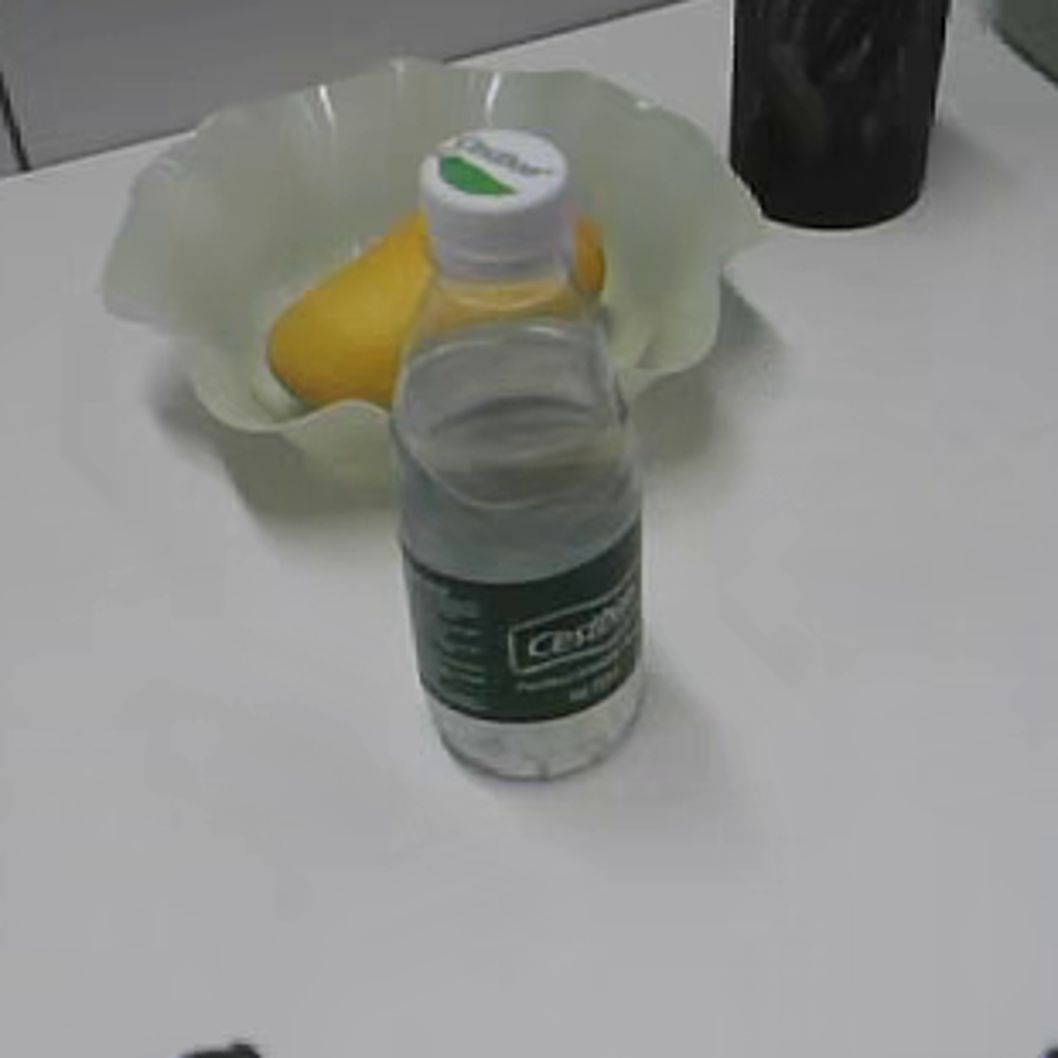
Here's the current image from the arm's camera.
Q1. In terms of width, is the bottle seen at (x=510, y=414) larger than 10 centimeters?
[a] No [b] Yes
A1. a

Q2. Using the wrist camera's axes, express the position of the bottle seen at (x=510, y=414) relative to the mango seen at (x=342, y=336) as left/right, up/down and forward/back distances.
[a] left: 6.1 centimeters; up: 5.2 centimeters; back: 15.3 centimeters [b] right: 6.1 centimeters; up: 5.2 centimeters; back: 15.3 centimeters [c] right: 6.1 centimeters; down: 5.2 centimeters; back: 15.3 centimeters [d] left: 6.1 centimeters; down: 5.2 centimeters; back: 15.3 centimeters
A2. c

